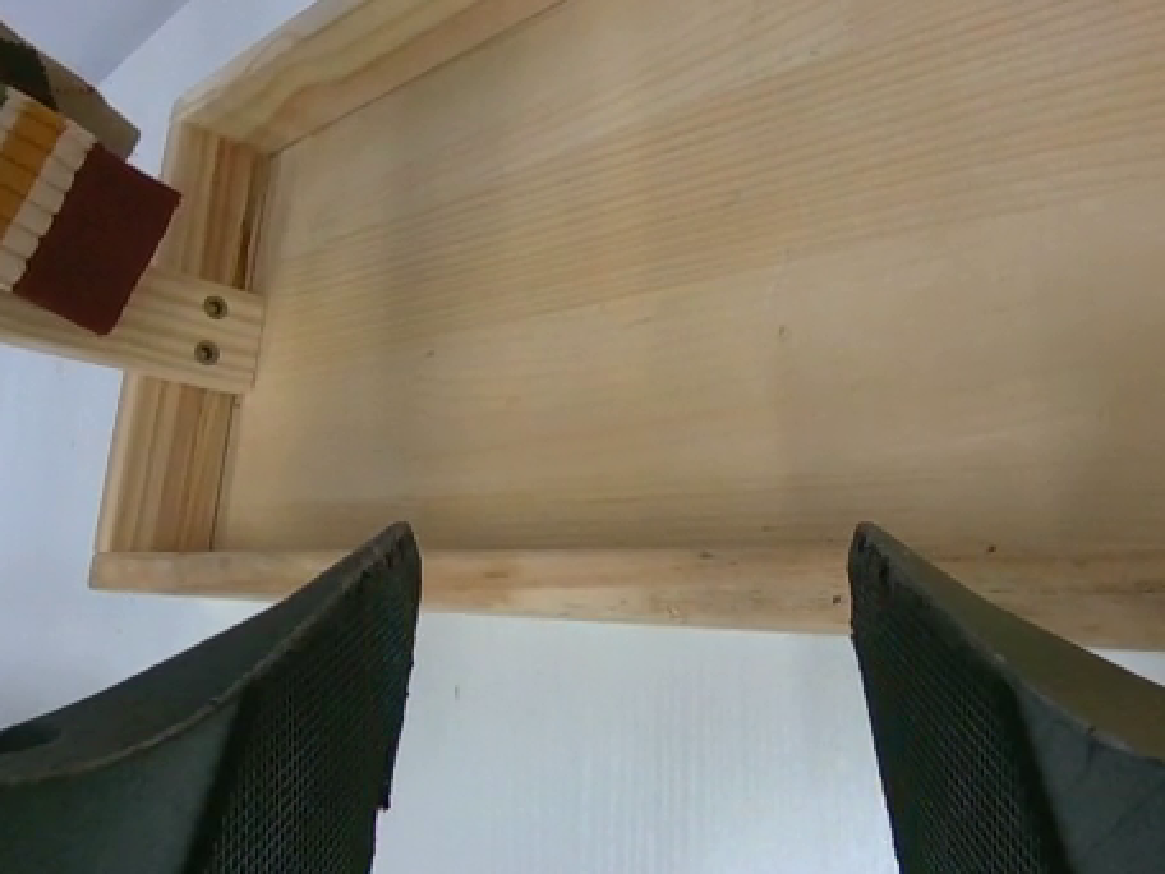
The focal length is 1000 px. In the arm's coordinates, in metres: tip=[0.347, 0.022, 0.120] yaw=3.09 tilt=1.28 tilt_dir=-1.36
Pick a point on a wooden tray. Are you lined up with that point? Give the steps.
Wooden tray: pixel (964, 172)
Where the gripper would land if lowered vertically: (839, 591)
Error right in the picture ≈ 0.018 m
Error up in the picture ≈ 0.105 m
Picture right, in the arm's axes = (cos(yaw), sin(yaw)) = (cos(3.09), sin(3.09)) = (-0.999, 0.052)
Picture up, in the arm's axes = (-sin(yaw), cos(yaw)) = (-0.052, -0.999)
Move = error right × picture right + error up × picture up = 0.018 × (-0.999, 0.052) + 0.105 × (-0.052, -0.999) = (-0.023, -0.104) m
New position = tip + move = (0.347, 0.022) + (-0.023, -0.104) = (0.324, -0.082) m
Length of the move = √((-0.023)² + (-0.104)²) = 0.107 m
Lined up (within 0.02 m)? 0.107 ≥ 0.02, so no
